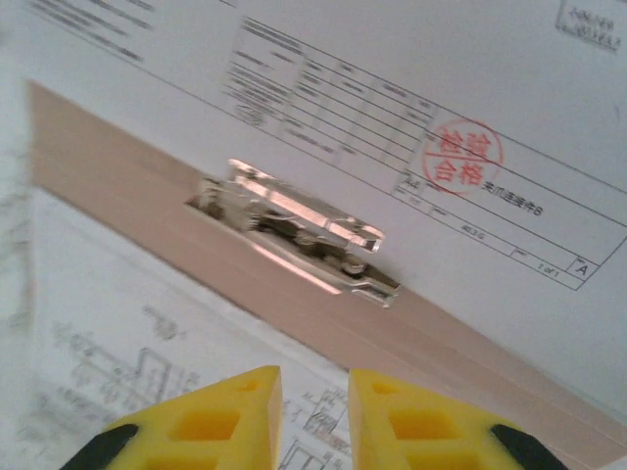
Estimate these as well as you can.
**Would the folder at pixel [118, 171] be more than 0.08 m from the camera in this shot?**
Yes.

**Say whether the surface at [603, 291] sits closer to the lens than the surface at [161, 373] does.**
Yes.

**What is the distance between the camera and the surface at [61, 352]? Round it.**
0.26 m.

**The surface at [352, 20] is how far from the camera? Round it.**
0.13 m.

**Guess how far the surface at [443, 48] is from the lens. Round it.**
0.12 m.

